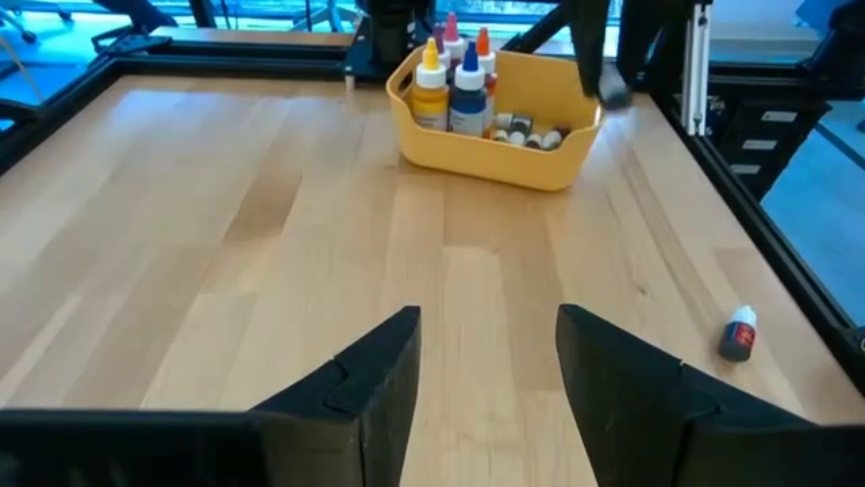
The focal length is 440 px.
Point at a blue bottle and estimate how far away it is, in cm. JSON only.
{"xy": [466, 117], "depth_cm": 41.9}
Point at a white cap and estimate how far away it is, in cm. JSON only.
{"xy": [744, 317], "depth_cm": 32.1}
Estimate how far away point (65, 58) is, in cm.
243.2
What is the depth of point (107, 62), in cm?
56.6
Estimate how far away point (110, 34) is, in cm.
255.1
